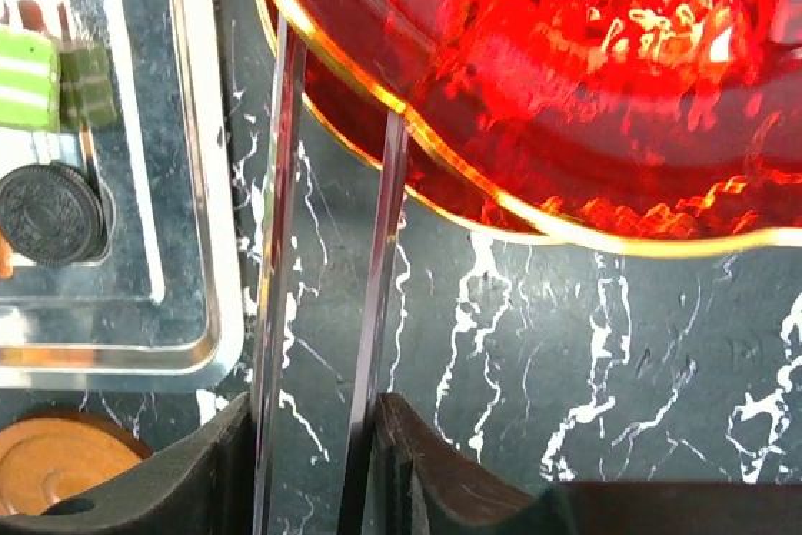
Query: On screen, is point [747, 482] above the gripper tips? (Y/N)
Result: N
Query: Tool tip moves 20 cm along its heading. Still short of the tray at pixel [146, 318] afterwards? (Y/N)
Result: N
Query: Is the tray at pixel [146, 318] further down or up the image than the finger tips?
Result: Up
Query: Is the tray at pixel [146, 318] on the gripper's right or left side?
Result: Left
